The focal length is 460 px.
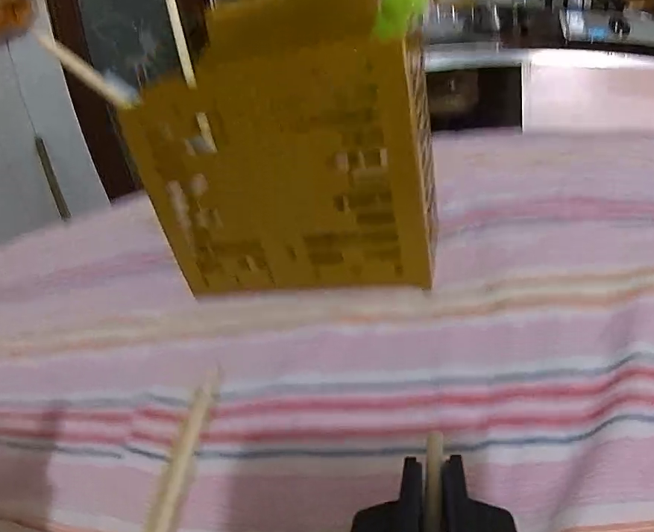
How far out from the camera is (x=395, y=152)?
7.88 inches

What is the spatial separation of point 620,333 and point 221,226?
0.678 ft

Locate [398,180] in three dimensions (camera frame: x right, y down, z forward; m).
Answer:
(0.032, -0.040, 0.208)

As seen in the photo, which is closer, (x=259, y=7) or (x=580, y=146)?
(x=259, y=7)

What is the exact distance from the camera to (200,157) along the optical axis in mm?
225

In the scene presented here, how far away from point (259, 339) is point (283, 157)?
0.293 feet

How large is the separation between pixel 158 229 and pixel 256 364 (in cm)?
21.3

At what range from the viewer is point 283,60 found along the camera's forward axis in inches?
7.35

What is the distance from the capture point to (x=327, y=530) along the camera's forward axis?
0.452 ft

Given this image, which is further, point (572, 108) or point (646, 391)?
point (572, 108)

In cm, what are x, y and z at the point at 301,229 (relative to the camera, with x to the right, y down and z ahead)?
(-1.3, -1.9, 23.6)

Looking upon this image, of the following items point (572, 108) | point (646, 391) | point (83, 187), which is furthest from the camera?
point (83, 187)

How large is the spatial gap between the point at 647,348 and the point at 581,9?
3.387 feet

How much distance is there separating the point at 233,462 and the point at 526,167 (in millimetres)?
277

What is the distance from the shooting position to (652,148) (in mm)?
312

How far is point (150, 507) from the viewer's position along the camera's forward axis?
0.16 m

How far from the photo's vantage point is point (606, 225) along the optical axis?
0.24 metres

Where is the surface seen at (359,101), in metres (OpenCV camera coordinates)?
(0.011, -0.071, 0.191)

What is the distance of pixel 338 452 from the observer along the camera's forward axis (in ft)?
0.53

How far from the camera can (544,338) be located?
0.18 m

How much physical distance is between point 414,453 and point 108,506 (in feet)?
0.45

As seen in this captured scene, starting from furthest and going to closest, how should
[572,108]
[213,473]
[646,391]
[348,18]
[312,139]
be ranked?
[572,108]
[348,18]
[312,139]
[213,473]
[646,391]
